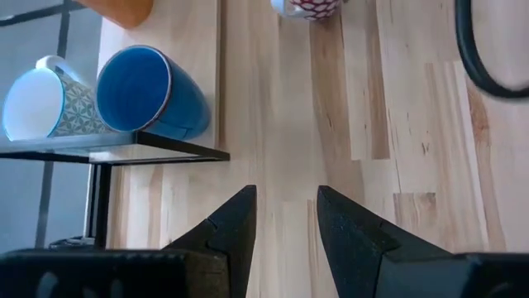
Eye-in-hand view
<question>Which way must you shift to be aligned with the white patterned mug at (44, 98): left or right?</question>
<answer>left</answer>
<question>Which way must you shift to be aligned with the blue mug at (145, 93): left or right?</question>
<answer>left</answer>
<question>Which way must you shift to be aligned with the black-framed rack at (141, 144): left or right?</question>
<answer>left</answer>
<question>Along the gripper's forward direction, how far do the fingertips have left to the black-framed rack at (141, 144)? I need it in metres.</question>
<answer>0.094</answer>
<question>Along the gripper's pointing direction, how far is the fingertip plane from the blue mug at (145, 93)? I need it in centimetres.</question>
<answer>20.7</answer>
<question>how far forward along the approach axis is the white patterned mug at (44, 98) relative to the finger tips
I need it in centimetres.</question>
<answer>17.8</answer>
